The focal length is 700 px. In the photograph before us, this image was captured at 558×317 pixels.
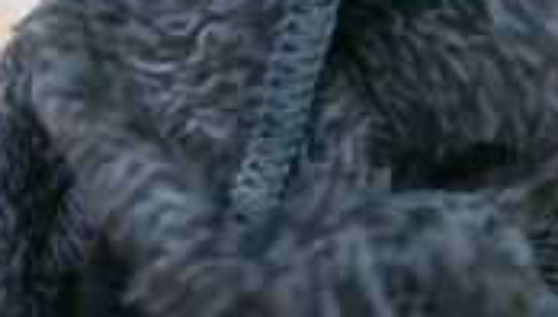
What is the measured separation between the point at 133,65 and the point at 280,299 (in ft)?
0.112

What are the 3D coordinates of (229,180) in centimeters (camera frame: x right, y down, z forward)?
(-0.6, 0.3, 7.7)

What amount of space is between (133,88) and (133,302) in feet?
0.083

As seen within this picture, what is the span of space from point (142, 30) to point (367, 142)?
0.030 m

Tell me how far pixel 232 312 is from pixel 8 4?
125mm

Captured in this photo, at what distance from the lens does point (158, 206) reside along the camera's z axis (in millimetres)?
72

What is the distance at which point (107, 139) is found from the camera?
7.6 cm

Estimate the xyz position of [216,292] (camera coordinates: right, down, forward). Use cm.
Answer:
(-0.6, 1.3, 6.7)

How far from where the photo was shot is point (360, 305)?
67 millimetres

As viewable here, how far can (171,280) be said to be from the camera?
0.068 metres

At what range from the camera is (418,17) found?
8.5 cm

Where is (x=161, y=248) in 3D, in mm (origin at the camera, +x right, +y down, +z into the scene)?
(-12, 9, 70)

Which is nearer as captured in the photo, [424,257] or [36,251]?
[424,257]

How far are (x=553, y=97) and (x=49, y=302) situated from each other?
6.7 centimetres

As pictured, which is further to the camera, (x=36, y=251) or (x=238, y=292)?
(x=36, y=251)

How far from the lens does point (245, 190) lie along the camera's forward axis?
77mm

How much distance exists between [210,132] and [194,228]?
0.013 m

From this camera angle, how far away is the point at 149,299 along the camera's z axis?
0.069 m

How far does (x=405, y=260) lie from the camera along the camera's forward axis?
6.8 cm

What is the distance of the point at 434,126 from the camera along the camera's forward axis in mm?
84
